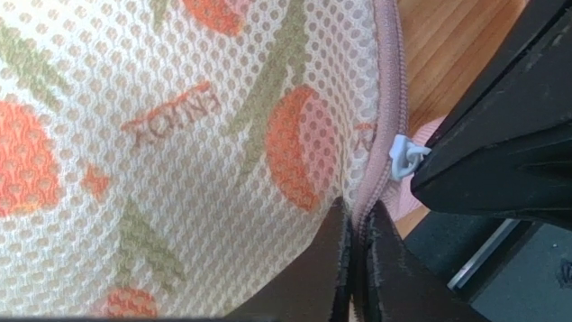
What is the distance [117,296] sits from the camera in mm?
145

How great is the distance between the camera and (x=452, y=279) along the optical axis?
0.18 m

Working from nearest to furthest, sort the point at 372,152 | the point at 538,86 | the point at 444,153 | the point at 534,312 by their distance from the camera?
the point at 538,86, the point at 444,153, the point at 372,152, the point at 534,312

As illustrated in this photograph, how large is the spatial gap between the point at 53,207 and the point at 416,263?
0.281ft

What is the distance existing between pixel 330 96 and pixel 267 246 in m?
0.04

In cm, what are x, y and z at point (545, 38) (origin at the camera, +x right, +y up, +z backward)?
(4.0, 1.9, -8.5)

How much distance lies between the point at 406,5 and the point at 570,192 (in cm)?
8.7

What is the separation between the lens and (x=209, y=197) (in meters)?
0.14

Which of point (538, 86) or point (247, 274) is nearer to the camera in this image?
point (538, 86)

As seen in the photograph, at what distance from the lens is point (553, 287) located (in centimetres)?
17.5

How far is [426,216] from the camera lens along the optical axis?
177 millimetres

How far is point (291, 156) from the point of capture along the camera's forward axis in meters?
0.15

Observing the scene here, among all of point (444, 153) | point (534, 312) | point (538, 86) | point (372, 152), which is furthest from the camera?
point (534, 312)

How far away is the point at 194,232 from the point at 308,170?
0.03 metres

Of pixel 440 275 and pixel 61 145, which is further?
pixel 440 275

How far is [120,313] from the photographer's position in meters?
0.14

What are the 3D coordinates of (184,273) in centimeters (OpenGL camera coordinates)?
(-2.4, -2.7, -14.7)

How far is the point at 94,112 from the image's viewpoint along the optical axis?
13.9 centimetres

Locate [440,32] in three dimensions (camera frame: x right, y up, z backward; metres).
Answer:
(0.047, 0.039, -0.172)

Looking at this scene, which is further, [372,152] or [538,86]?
[372,152]

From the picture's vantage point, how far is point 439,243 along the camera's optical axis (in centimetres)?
17.8

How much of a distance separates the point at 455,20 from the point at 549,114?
10.3 cm

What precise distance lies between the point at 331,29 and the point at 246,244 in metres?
0.06
